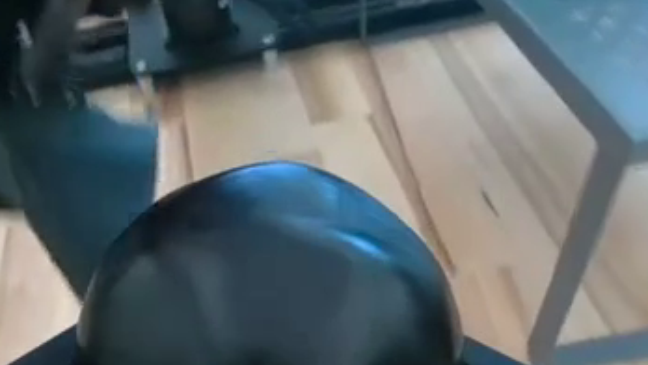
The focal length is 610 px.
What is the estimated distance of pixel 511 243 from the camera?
0.377 meters

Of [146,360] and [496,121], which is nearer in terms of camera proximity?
[146,360]

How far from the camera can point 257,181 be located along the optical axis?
78mm

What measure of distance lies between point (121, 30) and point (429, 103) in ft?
0.911

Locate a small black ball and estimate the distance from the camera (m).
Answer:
[263, 337], 0.067 m

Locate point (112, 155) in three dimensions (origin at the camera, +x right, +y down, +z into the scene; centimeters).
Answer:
(-5.2, -0.7, 14.4)

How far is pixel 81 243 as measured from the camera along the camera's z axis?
11.7 cm

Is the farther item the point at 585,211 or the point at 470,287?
the point at 470,287

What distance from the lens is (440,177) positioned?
41.8 centimetres

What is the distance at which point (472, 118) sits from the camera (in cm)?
46.0

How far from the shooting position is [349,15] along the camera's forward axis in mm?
534

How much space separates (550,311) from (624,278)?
91 millimetres

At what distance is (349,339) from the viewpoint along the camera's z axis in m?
0.069

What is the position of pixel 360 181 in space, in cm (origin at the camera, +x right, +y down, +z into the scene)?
(2.2, 0.0, 41.8)

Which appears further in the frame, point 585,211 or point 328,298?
point 585,211

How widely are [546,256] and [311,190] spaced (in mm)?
321

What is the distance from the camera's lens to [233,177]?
79 millimetres

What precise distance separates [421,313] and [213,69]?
1.542 feet
